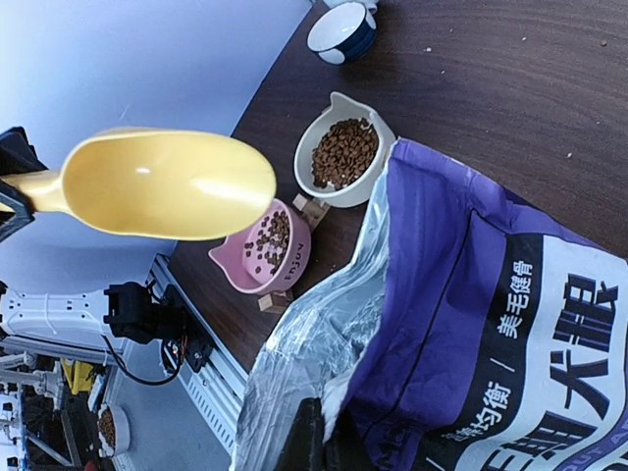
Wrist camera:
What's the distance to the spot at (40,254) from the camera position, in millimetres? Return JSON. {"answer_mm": 516}
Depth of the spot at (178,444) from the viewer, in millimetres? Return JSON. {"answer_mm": 480}
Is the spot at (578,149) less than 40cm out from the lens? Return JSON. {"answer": true}
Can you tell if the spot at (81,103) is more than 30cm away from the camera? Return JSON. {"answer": true}
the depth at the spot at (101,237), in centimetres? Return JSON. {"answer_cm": 60.1}
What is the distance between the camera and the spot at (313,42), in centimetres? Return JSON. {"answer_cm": 47.5}
